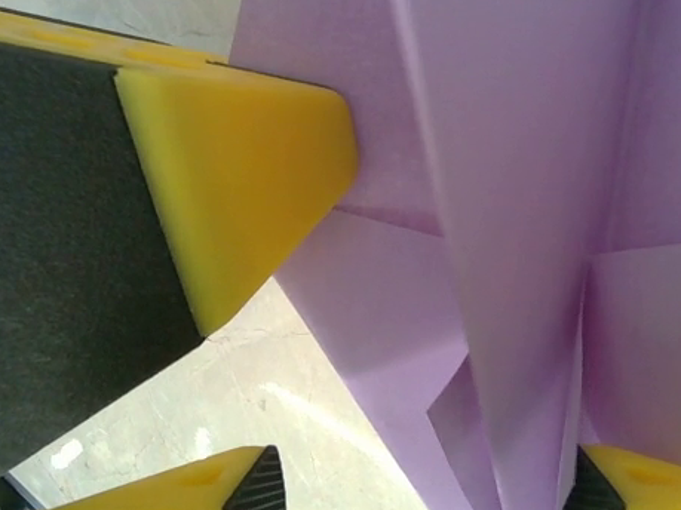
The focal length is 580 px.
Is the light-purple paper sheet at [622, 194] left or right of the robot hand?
right
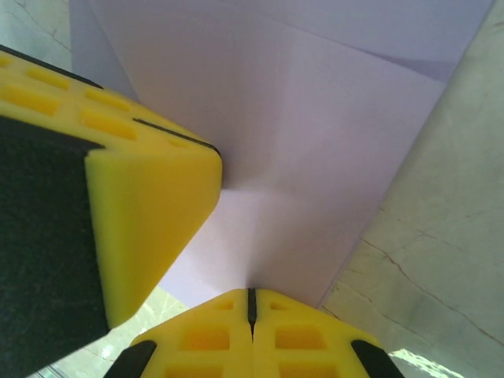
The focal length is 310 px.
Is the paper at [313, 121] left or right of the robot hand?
right
